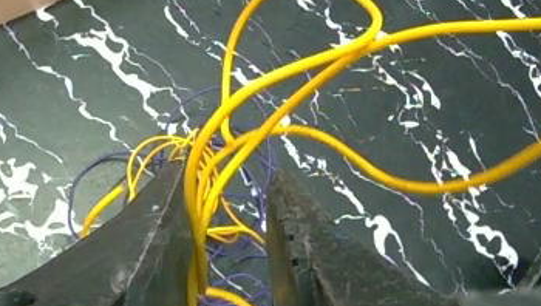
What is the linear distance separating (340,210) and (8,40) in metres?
0.241

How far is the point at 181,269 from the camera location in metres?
0.113

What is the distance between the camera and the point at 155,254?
9.3 cm

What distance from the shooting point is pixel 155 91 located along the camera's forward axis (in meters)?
0.429

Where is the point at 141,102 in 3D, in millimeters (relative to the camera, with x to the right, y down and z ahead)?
(-83, -32, 424)

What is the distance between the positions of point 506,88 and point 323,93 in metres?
0.168

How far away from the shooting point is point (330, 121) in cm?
47.4

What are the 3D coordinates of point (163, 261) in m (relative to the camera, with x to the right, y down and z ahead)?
(-0.015, 0.015, 0.092)

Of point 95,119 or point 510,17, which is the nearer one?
point 95,119

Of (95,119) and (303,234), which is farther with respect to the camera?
(95,119)

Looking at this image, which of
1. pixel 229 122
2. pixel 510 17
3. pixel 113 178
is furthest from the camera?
pixel 510 17

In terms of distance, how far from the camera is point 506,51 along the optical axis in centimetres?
56.3

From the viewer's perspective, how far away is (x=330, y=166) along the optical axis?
1.515ft

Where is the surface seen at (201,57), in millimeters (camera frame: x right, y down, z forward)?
(-47, -65, 450)

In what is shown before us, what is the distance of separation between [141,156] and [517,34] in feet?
1.148

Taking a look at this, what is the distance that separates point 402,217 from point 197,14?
0.655ft

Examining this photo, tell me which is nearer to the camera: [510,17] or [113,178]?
[113,178]

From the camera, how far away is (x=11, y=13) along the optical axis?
1.308 ft

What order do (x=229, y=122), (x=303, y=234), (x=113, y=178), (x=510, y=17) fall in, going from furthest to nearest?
(x=510, y=17), (x=229, y=122), (x=113, y=178), (x=303, y=234)

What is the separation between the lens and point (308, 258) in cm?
9.3

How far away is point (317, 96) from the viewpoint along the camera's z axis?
18.75 inches

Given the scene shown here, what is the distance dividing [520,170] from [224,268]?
254 millimetres

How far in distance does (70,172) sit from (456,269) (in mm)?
268
